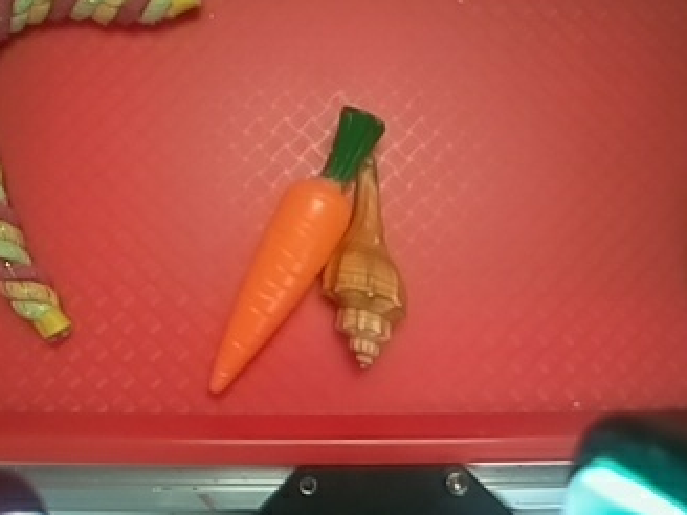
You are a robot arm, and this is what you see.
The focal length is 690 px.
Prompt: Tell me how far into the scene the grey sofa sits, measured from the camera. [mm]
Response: I can't find the grey sofa in this picture.

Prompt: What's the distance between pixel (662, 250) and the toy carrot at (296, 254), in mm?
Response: ~159 millimeters

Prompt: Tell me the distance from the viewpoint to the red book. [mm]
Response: I can't find the red book in this picture.

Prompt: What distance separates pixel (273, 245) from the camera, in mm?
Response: ~275 millimeters

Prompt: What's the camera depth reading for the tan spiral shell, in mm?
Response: ~268 millimeters

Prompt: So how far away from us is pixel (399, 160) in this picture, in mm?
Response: ~298 millimeters

